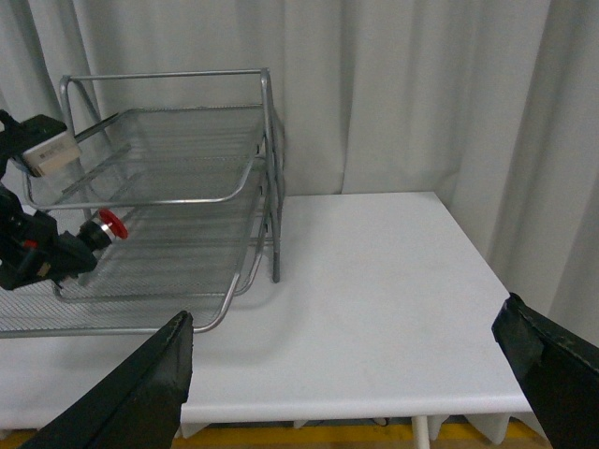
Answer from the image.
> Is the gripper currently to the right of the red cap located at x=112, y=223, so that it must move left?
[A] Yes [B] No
A
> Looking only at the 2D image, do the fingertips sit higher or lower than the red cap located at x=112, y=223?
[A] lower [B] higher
A
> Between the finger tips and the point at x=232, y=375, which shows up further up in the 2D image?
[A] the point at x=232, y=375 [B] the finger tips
B
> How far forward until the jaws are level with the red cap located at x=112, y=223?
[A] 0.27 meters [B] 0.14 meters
A
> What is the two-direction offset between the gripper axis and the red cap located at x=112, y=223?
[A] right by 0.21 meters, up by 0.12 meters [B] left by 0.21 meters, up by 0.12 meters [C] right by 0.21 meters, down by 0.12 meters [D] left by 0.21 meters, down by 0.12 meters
D
